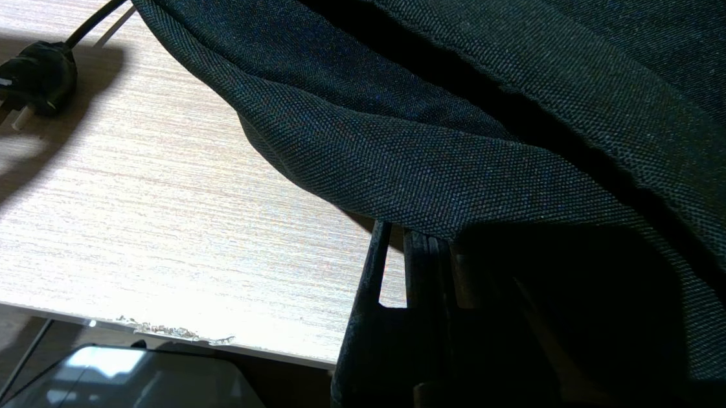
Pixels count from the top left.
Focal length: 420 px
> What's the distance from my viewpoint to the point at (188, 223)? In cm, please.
21.0cm
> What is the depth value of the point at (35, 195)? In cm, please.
21.4cm
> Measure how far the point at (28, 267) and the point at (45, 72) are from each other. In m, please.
0.095m
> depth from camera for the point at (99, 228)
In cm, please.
21.0cm
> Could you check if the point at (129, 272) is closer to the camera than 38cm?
yes
